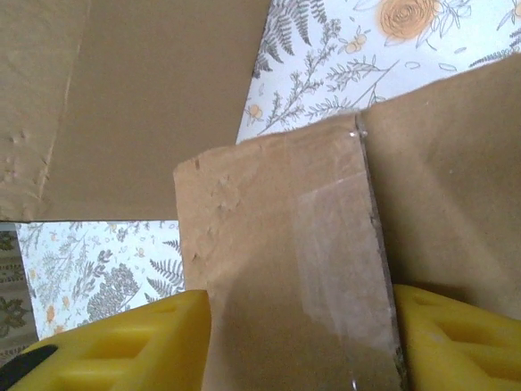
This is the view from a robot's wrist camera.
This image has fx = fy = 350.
the brown cardboard box seen at <92, 149> from gripper fingertips (inches): 7.4
